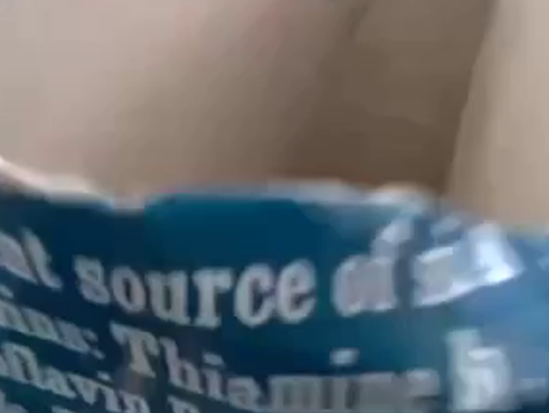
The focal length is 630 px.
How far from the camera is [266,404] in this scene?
54mm

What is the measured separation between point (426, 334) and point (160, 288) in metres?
0.022

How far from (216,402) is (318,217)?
2.0 cm

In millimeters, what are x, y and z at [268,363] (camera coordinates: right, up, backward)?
(-1, -13, -52)

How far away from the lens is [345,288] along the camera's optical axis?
49 mm

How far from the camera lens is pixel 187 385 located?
5.4cm

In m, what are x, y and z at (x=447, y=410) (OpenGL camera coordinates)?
(0.014, -0.017, -0.053)

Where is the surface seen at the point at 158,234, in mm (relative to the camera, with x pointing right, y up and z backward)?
(-9, -2, -47)

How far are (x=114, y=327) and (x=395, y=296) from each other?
0.076ft

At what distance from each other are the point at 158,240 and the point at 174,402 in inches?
0.66

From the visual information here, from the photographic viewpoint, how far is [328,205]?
1.81 inches

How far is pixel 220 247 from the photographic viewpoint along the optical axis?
47mm

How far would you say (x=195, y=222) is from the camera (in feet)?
0.153

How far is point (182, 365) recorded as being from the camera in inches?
2.08

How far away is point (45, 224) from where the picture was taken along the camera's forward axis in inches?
1.91

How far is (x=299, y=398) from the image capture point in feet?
0.175

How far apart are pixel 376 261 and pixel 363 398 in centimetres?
1.3
